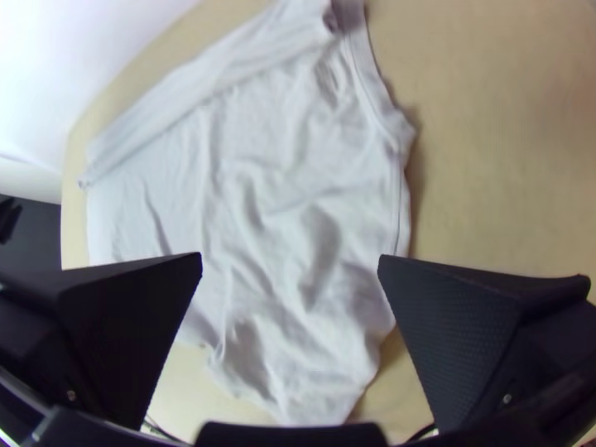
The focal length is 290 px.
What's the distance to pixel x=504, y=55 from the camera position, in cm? 17.5 centimetres from the camera.
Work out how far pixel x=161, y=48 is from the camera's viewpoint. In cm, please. Maybe 42.4 centimetres.
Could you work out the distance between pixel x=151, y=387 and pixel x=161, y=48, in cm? ~56.7 centimetres
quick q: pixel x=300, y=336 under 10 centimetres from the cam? Nope.
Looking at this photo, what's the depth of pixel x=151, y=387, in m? It's roughly 0.069 metres from the lens.
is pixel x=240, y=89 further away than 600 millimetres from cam Nope.
